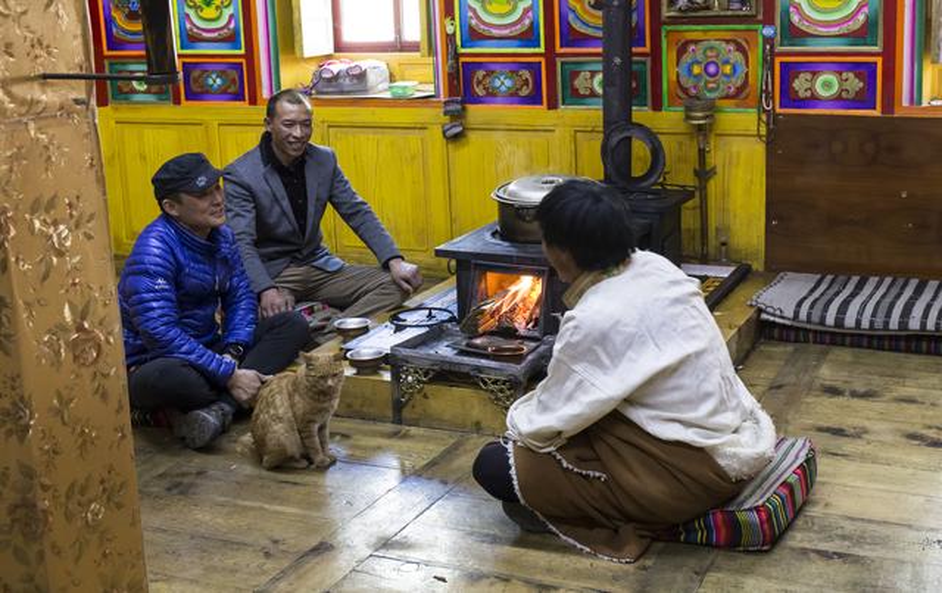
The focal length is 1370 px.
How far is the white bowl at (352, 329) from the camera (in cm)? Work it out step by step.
Opposite edges: (335, 332), (370, 320)
True size ≈ 14.4 cm
Size in pixels = √((370 - 335)² + (332 - 320)²) = 37 px
Distance from the camera = focal length · true size / size in pixels = 1370 · 14.4 / 37 = 533.2 cm
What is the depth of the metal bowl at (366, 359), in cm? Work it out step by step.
Opposite edges: (346, 356), (386, 356)
True size ≈ 14.4 cm
Size in pixels = 386 - 346 = 40 px
Distance from the camera = focal length · true size / size in pixels = 1370 · 14.4 / 40 = 493.2 cm
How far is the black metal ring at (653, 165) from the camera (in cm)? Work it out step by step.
Opposite edges: (633, 121), (633, 190)
True size ≈ 28.1 cm
Size in pixels = 190 - 121 = 69 px
Distance from the camera = focal length · true size / size in pixels = 1370 · 28.1 / 69 = 557.9 cm
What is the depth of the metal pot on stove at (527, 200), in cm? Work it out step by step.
Opposite edges: (499, 234), (578, 177)
True size ≈ 37.2 cm
Size in pixels = √((578 - 499)² + (234 - 177)²) = 97 px
Distance from the camera = focal length · true size / size in pixels = 1370 · 37.2 / 97 = 525.4 cm
